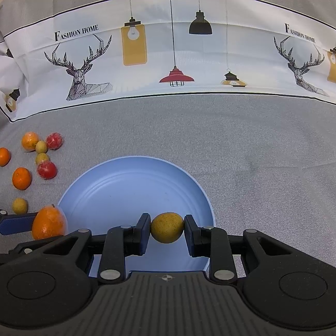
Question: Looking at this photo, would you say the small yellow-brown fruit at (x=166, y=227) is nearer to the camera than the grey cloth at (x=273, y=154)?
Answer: Yes

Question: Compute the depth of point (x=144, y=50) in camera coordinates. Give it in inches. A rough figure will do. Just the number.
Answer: 17

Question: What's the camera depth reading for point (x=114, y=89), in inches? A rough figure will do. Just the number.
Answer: 17

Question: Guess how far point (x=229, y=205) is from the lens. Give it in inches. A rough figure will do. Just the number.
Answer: 9

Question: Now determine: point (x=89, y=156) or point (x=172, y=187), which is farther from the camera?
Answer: point (x=89, y=156)

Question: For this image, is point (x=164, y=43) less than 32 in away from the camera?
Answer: Yes

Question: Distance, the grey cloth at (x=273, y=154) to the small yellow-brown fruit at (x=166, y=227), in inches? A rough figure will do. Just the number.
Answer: 10

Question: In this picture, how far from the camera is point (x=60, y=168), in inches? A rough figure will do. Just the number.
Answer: 12

